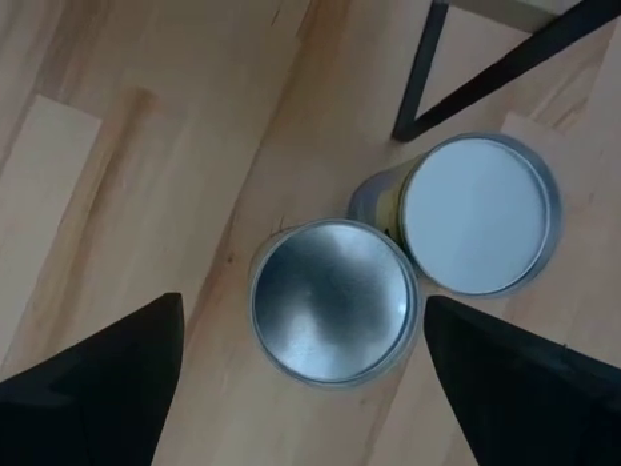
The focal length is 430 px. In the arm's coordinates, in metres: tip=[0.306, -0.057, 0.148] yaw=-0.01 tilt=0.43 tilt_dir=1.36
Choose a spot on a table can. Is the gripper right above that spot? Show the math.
Table can: pixel (331, 300)
Spot straight below the gripper: (285, 302)
Gap right in the picture ≈ 0.019 m
Gap up in the picture ≈ 0.001 m
Picture right, in the arm's axes = (cos(yaw), sin(yaw)) = (cos(-0.01), sin(-0.01)) = (1.000, -0.010)
Picture up, in the arm's axes = (-sin(yaw), cos(yaw)) = (0.010, 1.000)
Move = gap right × picture right + gap up × picture up = 0.019 × (1.000, -0.010) + 0.001 × (0.010, 1.000) = (0.019, 0.001) m
Target = tip + move = (0.306, -0.057) + (0.019, 0.001) = (0.325, -0.056) m
Length of the move = √(0.019² + 0.001²) = 0.019 m
Lined up (within 0.02 m)? 0.019 < 0.02, so yes
